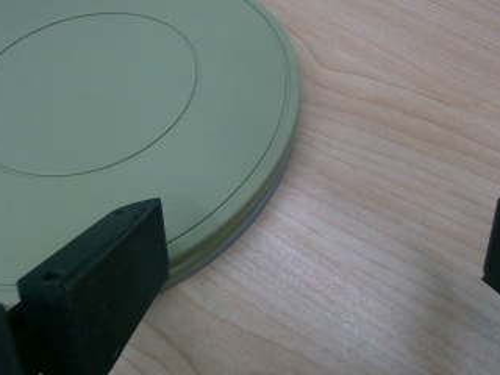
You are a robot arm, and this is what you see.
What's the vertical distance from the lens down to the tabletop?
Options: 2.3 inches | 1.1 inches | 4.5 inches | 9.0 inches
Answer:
4.5 inches
